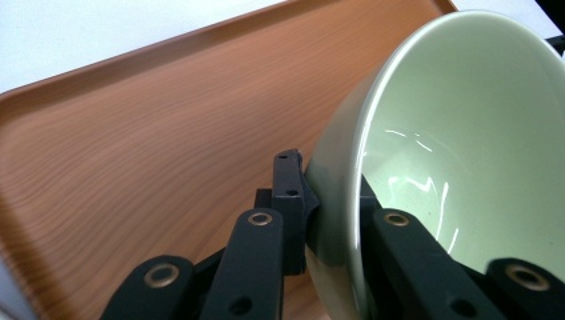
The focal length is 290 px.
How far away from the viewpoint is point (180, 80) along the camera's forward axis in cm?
17.3

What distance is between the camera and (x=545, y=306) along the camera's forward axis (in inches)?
2.00

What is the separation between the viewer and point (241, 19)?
0.193m

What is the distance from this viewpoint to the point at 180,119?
16.6cm

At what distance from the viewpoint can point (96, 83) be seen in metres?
0.153

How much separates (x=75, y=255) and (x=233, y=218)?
7.5 centimetres

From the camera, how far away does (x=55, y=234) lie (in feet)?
0.426

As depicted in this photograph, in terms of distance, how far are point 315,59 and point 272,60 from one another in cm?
3.5

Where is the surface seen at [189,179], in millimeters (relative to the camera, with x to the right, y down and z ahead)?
(-51, 10, 158)

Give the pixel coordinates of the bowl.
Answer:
(468, 152)

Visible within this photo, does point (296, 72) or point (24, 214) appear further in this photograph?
point (296, 72)

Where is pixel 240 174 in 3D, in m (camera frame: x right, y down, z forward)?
(-0.025, 0.008, 0.170)

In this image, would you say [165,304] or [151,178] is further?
[151,178]

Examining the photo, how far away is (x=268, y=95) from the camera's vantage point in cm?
19.2

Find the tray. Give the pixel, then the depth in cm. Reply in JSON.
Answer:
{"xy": [147, 127], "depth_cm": 15.8}

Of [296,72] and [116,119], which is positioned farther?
[296,72]

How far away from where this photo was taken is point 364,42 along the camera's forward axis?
241mm

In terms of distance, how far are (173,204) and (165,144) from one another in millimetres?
34

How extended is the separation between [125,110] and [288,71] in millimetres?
107
